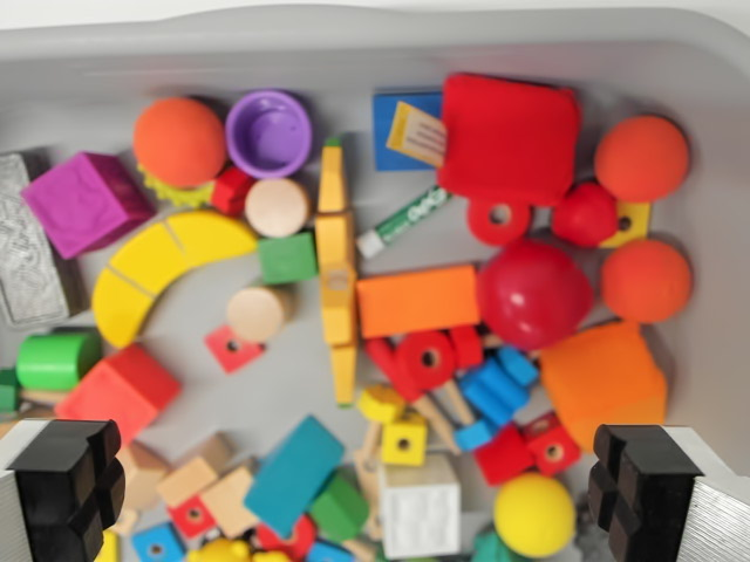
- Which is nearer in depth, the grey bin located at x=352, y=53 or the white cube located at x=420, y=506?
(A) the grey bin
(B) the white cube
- (A) the grey bin
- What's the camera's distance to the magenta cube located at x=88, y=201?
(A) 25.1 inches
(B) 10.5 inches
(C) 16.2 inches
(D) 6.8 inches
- (C) 16.2 inches
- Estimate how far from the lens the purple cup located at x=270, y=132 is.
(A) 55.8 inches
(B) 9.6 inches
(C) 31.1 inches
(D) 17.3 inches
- (D) 17.3 inches
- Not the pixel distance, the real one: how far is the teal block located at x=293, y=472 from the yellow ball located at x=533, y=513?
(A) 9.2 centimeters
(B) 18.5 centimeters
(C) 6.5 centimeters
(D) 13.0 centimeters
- (B) 18.5 centimeters
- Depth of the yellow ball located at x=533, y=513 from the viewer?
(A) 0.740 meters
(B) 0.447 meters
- (B) 0.447 meters
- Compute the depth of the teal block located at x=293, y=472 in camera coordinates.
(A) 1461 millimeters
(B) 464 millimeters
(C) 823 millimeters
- (B) 464 millimeters
